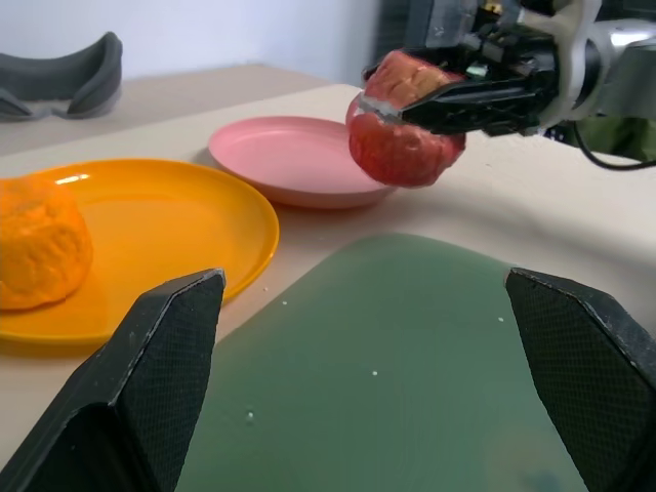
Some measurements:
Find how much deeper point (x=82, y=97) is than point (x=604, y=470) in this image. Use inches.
15.3

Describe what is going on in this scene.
A robot gripper at the upper right holds a lumpy red object near a pink plate. An orange-yellow plate on the left has a lumpy orange object on it, and a curved grey item lies behind it. The dark jaws of another gripper frame the view from below, over a green area on the table.

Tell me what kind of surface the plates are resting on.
They rest on a pale, cream-coloured tabletop.

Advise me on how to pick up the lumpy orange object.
Open the jaws wide, close them gently around its sides and lift it straight up off the plate.

